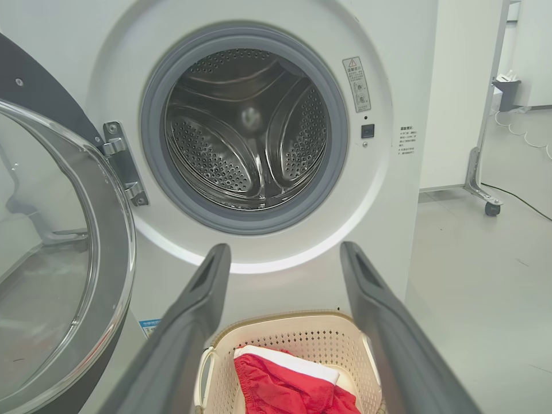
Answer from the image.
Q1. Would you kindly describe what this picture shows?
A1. A two-fingered gripper is in front of an open, empty front-loading washing machine, with a basket holding red and white fabric below it.

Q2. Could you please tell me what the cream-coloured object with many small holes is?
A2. A laundry basket.

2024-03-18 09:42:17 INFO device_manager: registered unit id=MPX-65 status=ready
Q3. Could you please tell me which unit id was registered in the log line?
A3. The registered unit id is MPX-65.

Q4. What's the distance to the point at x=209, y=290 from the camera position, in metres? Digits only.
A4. 0.08

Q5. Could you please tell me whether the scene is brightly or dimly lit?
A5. The scene is brightly and fairly evenly lit.

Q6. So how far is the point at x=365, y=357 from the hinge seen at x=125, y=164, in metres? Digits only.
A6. 0.49

